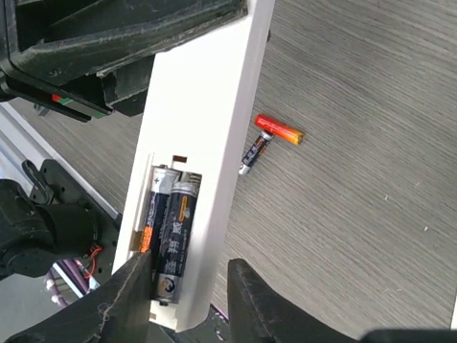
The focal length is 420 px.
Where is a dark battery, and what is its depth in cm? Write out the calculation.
Pixel: (175, 235)
Edges: (163, 303), (186, 180)
Apparent size = √((186 - 163)² + (303 - 180)²) = 125 px
Real size ≈ 4.4 cm
Depth = focal length · real size / apparent size = 420 · 4.4 / 125 = 14.8 cm
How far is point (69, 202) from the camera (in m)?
0.485
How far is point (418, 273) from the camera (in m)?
0.300
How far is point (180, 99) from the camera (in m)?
0.148
